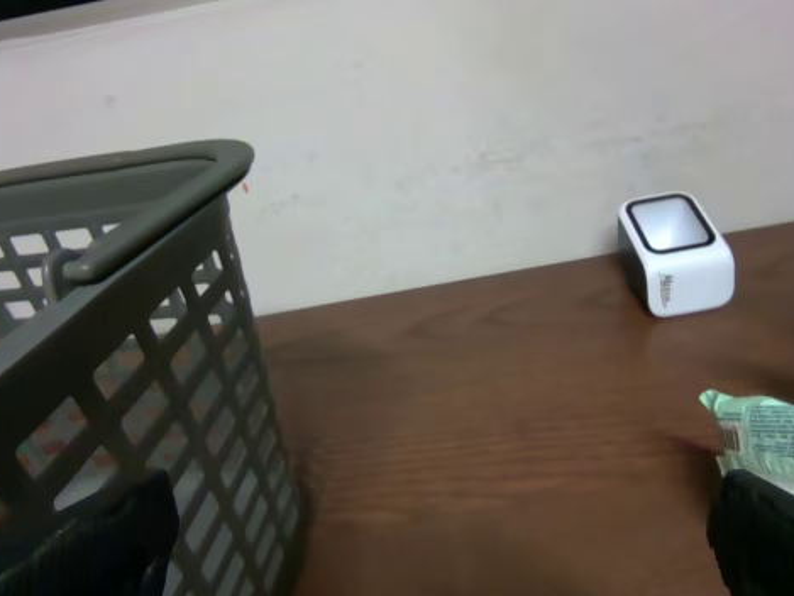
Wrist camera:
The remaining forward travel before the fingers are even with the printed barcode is 16.8cm.
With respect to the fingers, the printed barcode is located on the right.
